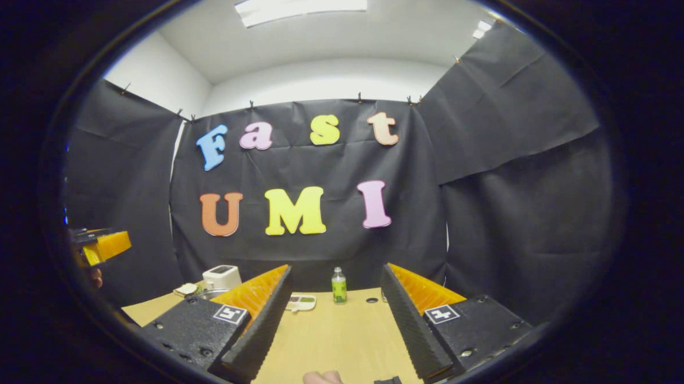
[request] Tell me which of the spot at 240,202 and the spot at 293,295 is more distant from the lens.
[reply] the spot at 240,202
[request] Estimate how far from the lens the spot at 343,135 is.
[reply] 46.8 inches
[request] Checking: how far is the spot at 234,179 from my camera right now?
[reply] 40.3 inches
[request] Need the closer of the spot at 186,233 and the spot at 296,305 to the camera.
[reply] the spot at 296,305
[request] Tell me the distance from the camera to the spot at 223,79.
[reply] 68.6 inches
[request] In the actual world, the spot at 234,179 is how far from the spot at 186,233?
[reply] 20.8 inches
